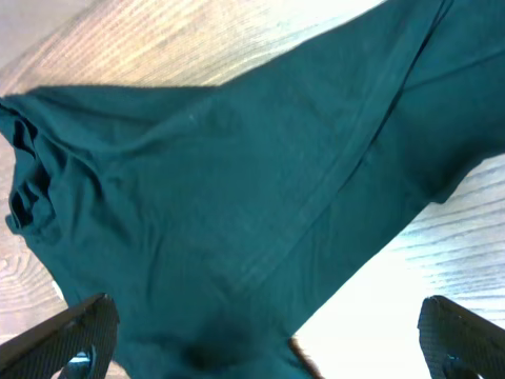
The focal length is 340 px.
The side of the gripper that the garment at pixel [210, 199] is on is the left.
Measured along the approach axis, the fingertips are short of the garment at pixel [210, 199] by 24.7 centimeters.
